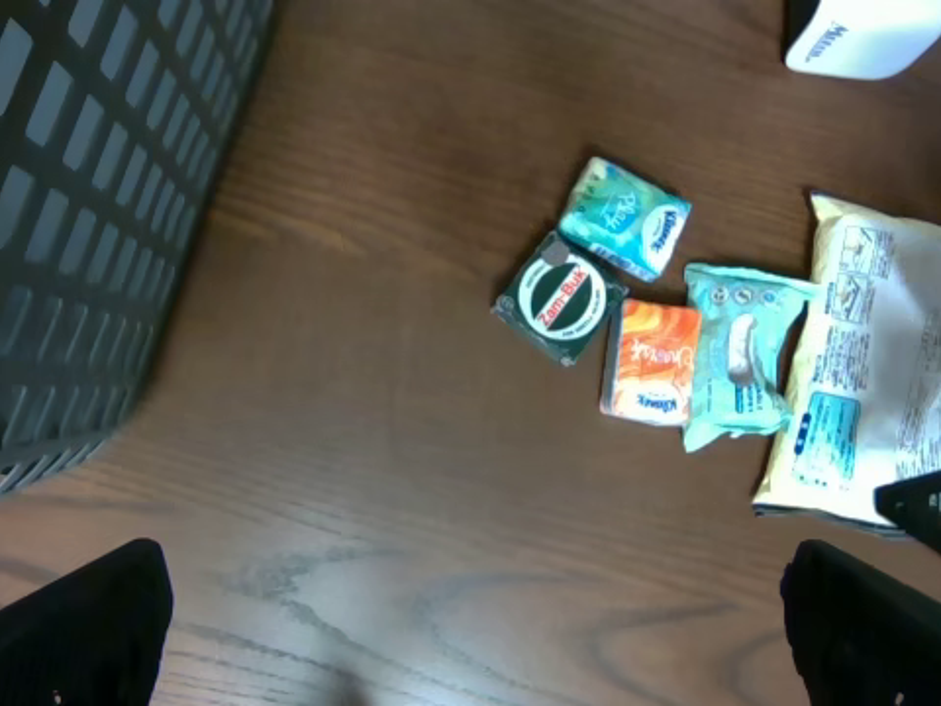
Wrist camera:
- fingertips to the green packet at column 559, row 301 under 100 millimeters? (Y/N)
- N
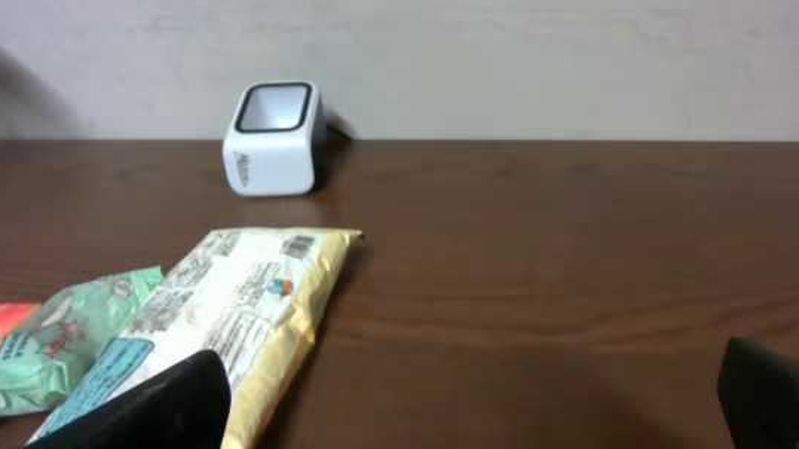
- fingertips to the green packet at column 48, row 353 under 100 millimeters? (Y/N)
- N
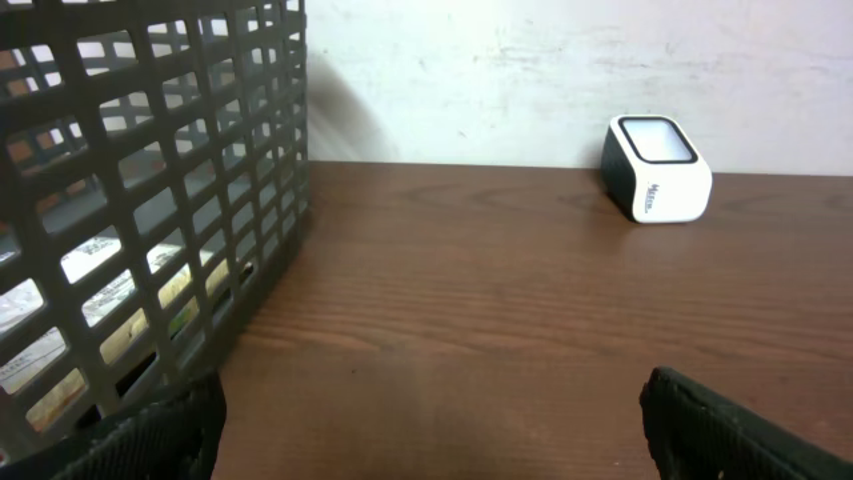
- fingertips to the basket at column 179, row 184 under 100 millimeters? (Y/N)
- N
